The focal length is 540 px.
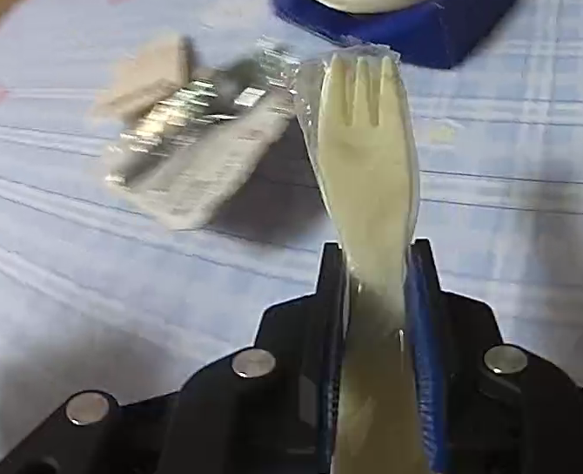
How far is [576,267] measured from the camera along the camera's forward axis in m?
0.191

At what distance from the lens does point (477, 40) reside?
0.902ft

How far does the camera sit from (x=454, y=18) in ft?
0.853

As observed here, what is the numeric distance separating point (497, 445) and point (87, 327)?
24.3 cm

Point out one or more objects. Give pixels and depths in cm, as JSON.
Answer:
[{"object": "wrapped plastic fork", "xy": [370, 164], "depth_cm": 13.2}]

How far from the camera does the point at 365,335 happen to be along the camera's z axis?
11.8 centimetres

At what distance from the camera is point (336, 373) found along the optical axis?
0.285ft

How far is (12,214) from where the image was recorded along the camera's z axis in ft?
1.166

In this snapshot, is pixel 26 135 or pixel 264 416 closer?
pixel 264 416

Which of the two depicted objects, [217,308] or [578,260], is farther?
[217,308]

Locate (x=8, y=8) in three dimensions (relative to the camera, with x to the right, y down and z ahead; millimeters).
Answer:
(-664, -469, 1013)

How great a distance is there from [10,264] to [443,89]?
29.4 centimetres

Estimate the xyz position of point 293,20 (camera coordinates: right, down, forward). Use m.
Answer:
(-0.001, -0.142, 0.335)

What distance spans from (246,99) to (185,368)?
0.134 metres

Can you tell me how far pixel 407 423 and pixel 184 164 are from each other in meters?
0.189

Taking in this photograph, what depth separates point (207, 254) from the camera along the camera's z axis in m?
0.267

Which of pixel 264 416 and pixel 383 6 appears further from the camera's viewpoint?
pixel 383 6

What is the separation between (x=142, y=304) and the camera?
0.871ft
